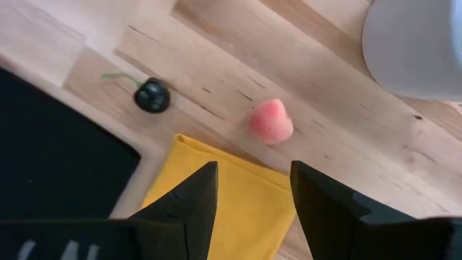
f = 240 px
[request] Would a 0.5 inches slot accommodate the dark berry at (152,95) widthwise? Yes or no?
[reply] No.
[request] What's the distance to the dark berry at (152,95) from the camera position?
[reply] Roughly 16.4 centimeters from the viewpoint.
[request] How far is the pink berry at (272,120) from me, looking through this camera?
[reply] It's about 16.1 centimeters away.
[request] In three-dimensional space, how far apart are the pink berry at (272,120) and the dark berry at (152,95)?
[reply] 8.5 centimeters
